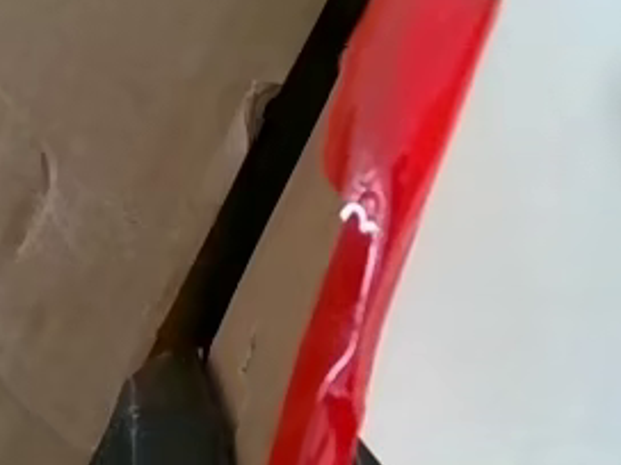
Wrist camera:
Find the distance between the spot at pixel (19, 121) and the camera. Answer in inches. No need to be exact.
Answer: 4
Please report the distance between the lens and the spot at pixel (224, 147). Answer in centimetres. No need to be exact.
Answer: 10
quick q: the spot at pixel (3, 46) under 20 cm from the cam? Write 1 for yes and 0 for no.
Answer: 1
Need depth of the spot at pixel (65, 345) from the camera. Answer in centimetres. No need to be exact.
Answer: 10
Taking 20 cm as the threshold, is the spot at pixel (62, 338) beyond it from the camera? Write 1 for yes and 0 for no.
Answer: 0
